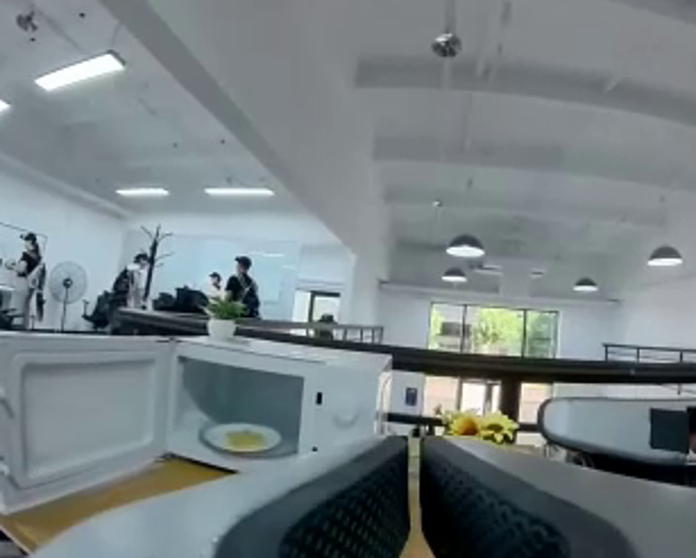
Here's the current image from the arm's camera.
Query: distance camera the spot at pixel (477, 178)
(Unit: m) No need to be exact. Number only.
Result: 4.7
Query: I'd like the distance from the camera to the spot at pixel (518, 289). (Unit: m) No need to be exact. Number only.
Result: 5.6
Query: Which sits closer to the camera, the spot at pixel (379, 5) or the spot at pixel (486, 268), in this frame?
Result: spot at pixel (379, 5)
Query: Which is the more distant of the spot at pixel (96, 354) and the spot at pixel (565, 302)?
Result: spot at pixel (565, 302)
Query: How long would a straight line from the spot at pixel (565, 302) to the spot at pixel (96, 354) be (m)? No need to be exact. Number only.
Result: 6.5
